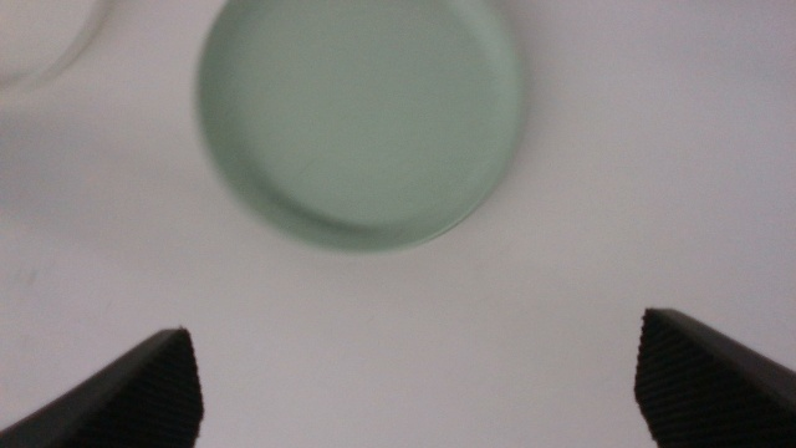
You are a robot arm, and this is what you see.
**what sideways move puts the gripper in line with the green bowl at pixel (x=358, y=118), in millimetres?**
Relative to the jaws, the side-to-side position of the green bowl at pixel (x=358, y=118) is 29mm to the left.

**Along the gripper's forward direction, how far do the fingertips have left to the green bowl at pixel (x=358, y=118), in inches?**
Along where the gripper points, the separation between its tips and the green bowl at pixel (x=358, y=118) is 8.9in.

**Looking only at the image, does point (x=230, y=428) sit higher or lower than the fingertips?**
Point (x=230, y=428) is lower in the image.

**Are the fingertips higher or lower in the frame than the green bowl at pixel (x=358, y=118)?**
The fingertips are lower in the frame.

